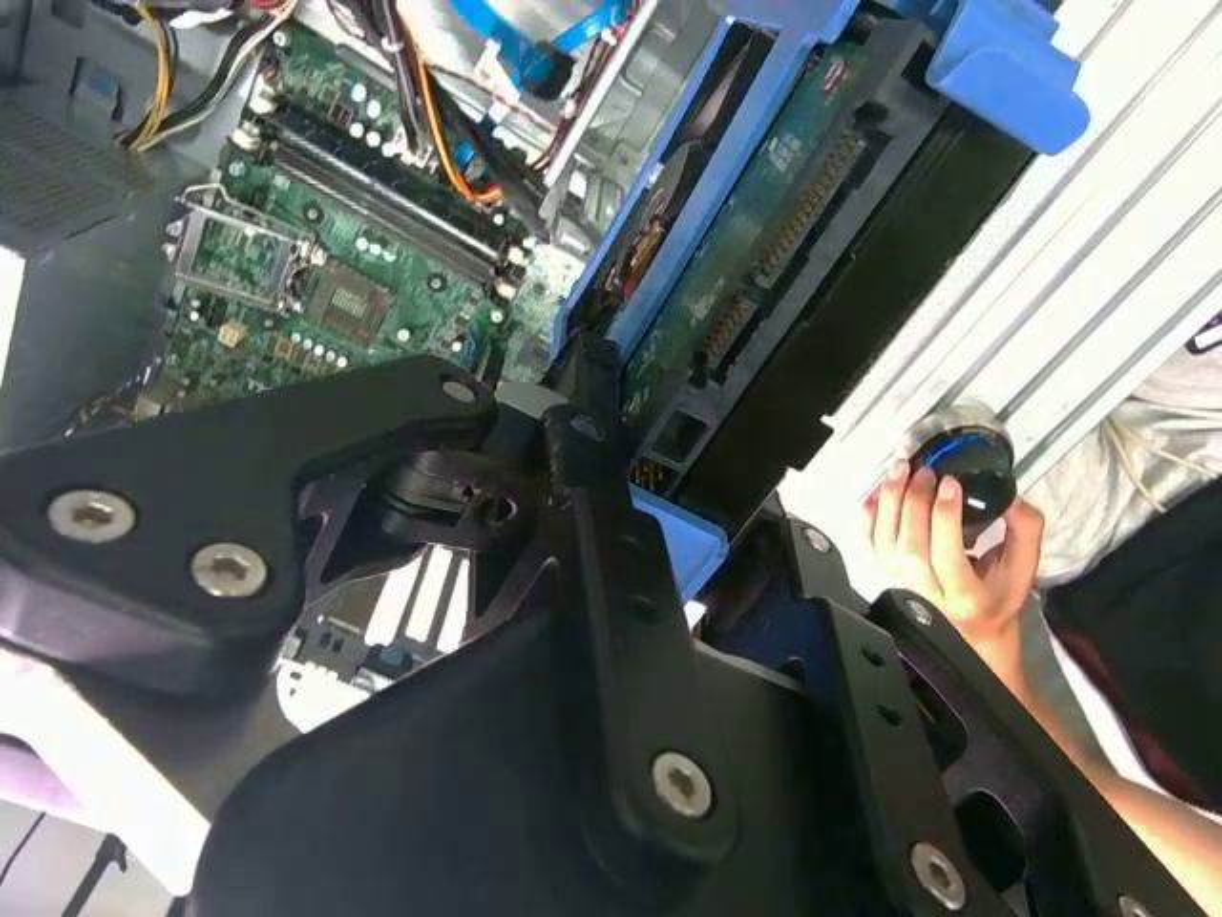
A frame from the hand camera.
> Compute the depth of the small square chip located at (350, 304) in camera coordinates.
437 mm.
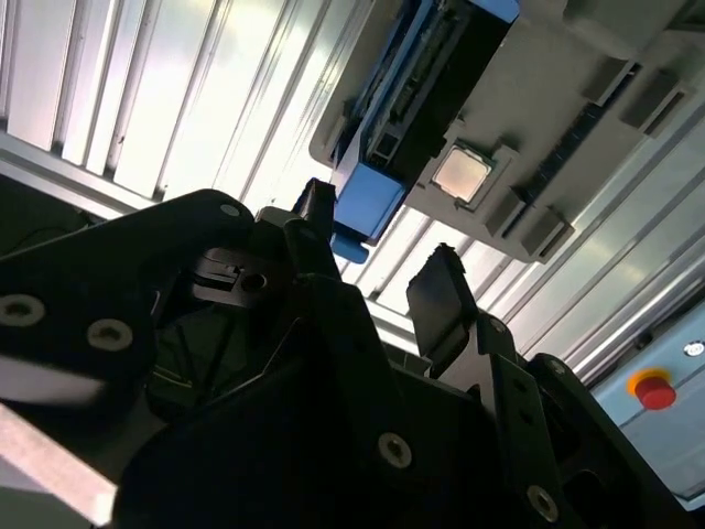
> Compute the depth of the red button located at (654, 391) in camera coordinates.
375 mm.
